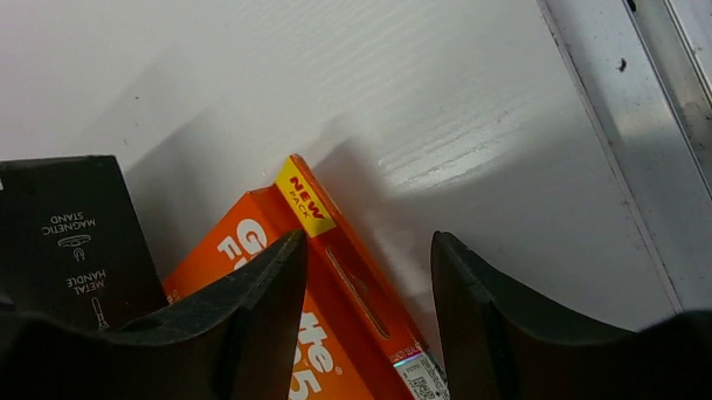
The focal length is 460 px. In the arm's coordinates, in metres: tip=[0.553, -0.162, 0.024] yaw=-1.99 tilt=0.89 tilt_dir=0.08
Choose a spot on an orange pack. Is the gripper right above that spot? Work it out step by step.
Orange pack: at (367, 393)
Going straight down, the gripper lands at: (381, 226)
Offset right in the picture ≈ 0.009 m (measured parallel to the ground, though from here the point appears left of the landing spot)
Offset up in the picture ≈ -0.046 m
Picture right, in the arm's axes = (cos(yaw), sin(yaw)) = (cos(-1.99), sin(-1.99)) = (-0.407, -0.913)
Picture up, in the arm's axes = (-sin(yaw), cos(yaw)) = (0.913, -0.407)
Move = offset right × picture right + offset up × picture up = 0.009 × (-0.407, -0.913) + (-0.046) × (0.913, -0.407) = (-0.046, 0.011) m
New position = tip + move = (0.553, -0.162) + (-0.046, 0.011) = (0.507, -0.151) m
Distance to move = √((-0.046)² + 0.011²) = 0.047 m
Lined up (within 0.02 m)? 0.047 ≥ 0.02, so no
